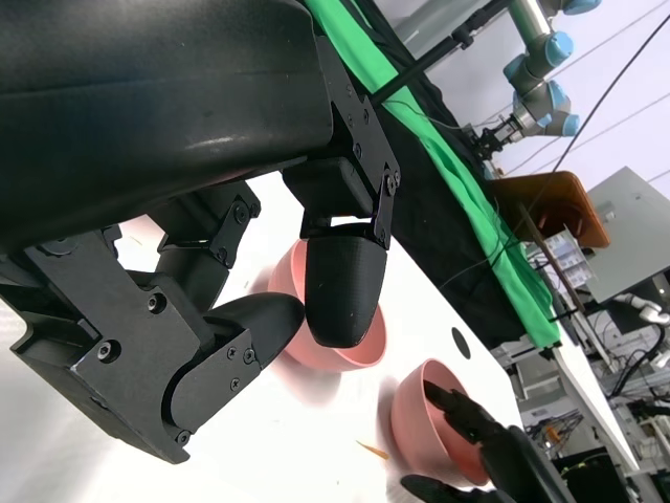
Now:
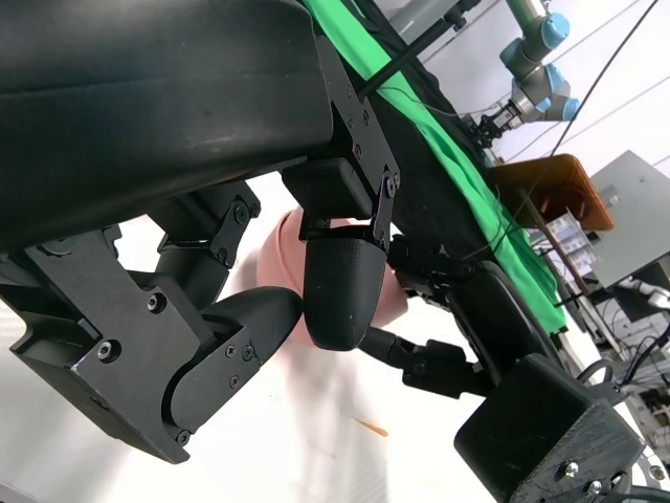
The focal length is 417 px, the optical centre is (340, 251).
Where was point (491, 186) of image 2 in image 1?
[490, 198]
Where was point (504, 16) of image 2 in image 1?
[508, 32]
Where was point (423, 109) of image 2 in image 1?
[426, 122]
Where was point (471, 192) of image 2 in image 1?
[471, 206]
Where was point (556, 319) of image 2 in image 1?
[550, 333]
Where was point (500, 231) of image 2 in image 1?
[499, 245]
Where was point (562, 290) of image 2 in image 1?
[557, 305]
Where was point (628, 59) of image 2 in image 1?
[628, 77]
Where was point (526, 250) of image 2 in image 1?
[523, 265]
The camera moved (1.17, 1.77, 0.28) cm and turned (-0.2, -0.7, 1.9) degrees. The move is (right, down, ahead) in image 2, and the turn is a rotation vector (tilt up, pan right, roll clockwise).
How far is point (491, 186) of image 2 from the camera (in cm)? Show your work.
Match in image 1: (490, 198)
Lens distortion: small
Without the rotation = (490, 198) rotated by (0.2, 0.7, -1.9) degrees = (494, 191)
Shift in y = 191 − 186 = 5 px, too small to triangulate
Depth ≈ 122.2 cm
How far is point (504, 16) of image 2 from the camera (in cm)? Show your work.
Match in image 1: (508, 32)
Lens distortion: small
Without the rotation = (508, 32) rotated by (0.2, 0.7, -1.9) degrees = (507, 23)
Shift in y = 23 − 16 = 7 px, too small to triangulate
Depth ≈ 160.8 cm
